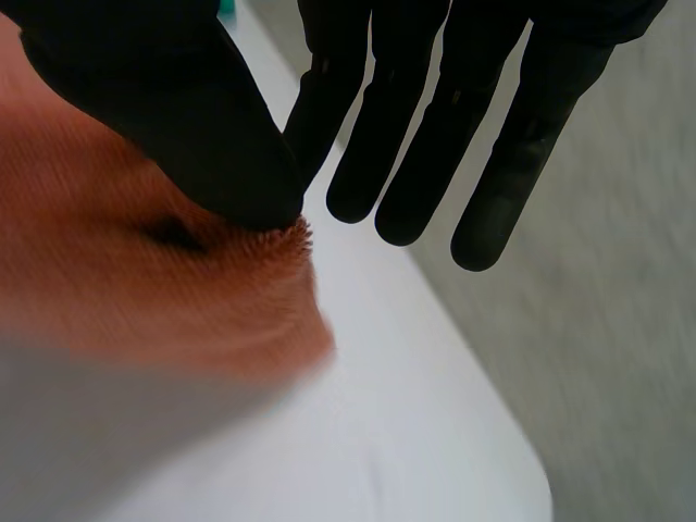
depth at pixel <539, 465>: 615 mm
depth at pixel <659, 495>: 573 mm
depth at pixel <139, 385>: 208 mm
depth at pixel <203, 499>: 202 mm
